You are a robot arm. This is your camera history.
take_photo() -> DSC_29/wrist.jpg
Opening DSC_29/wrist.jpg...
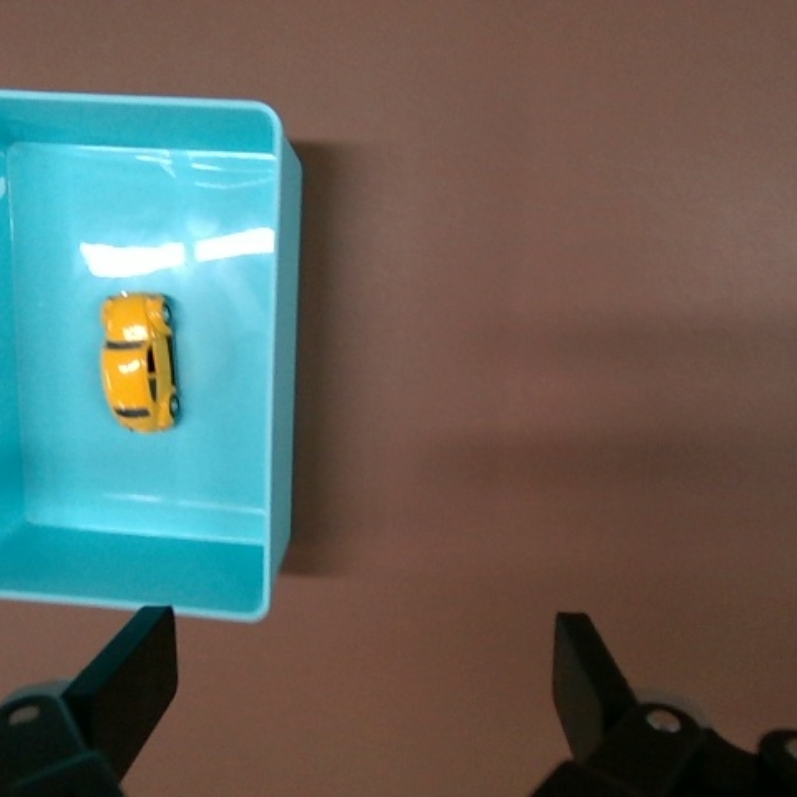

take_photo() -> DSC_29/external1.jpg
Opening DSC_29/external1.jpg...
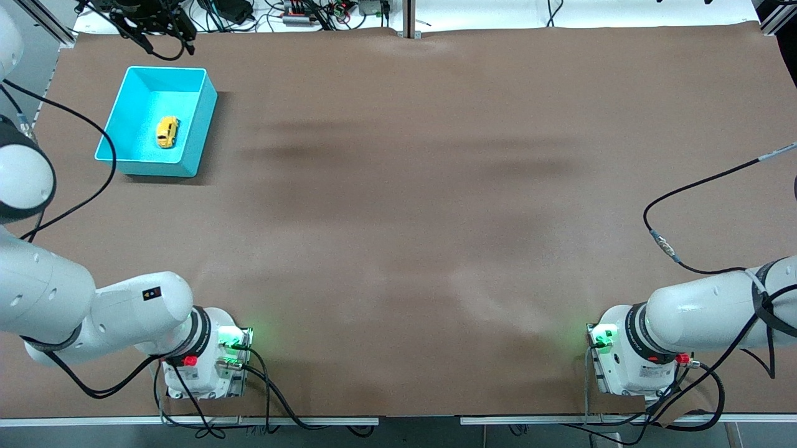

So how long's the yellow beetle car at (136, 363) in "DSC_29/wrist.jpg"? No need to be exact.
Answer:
roughly 10 cm
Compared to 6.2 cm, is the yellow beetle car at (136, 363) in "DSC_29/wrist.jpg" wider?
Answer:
no
